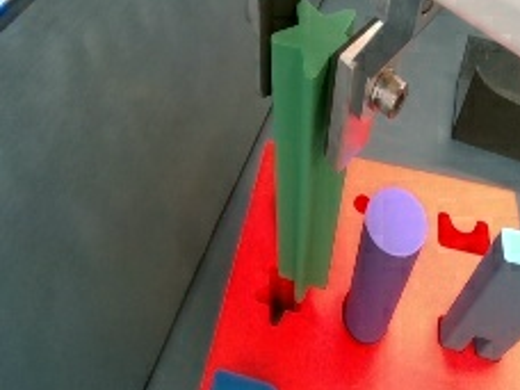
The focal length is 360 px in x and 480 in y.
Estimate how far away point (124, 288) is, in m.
0.292
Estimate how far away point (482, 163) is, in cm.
39.4
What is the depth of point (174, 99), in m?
0.345
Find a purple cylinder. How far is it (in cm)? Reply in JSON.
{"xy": [393, 231], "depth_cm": 18.6}
